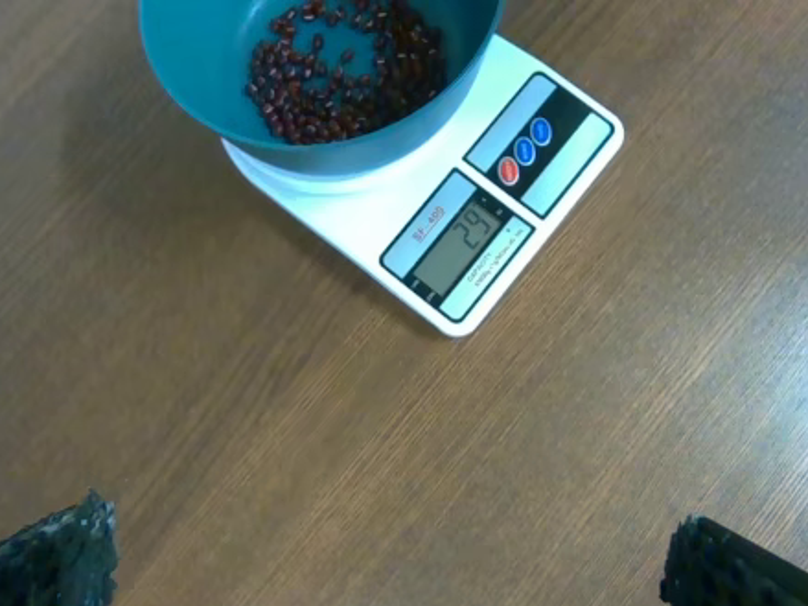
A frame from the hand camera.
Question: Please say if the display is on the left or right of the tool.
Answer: Right.

